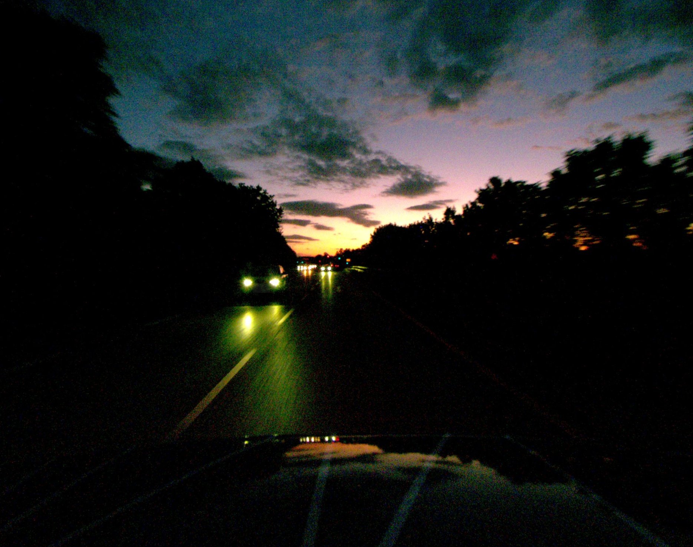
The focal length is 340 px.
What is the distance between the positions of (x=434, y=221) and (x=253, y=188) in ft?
114

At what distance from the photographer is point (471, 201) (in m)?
43.1

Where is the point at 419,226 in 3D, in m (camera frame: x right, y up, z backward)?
(14.35, 9.53, -68.36)

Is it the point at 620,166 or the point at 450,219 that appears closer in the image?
the point at 620,166

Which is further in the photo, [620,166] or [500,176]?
[500,176]

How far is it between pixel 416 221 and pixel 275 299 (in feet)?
190

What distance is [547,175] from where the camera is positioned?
25619mm

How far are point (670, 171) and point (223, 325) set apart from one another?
86.5ft

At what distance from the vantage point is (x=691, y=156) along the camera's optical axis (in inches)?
626

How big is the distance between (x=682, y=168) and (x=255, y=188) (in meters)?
59.5

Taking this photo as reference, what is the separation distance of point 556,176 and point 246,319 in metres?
25.0

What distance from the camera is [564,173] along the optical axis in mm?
23792

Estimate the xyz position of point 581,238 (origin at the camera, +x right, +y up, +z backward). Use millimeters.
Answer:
(16201, 2422, -24005)

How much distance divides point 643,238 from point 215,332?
24.6 m

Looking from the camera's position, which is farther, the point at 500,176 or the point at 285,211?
the point at 285,211

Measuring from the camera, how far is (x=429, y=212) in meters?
64.7

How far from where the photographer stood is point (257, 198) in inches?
2424

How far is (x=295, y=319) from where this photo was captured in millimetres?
10450

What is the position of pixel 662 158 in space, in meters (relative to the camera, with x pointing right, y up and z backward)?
(18.31, 6.70, -20.21)

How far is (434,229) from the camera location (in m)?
63.6

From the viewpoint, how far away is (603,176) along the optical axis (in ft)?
77.7

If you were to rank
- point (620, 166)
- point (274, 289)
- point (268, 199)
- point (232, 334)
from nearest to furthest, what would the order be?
point (232, 334)
point (274, 289)
point (620, 166)
point (268, 199)

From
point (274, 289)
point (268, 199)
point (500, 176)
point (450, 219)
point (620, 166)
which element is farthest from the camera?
point (268, 199)
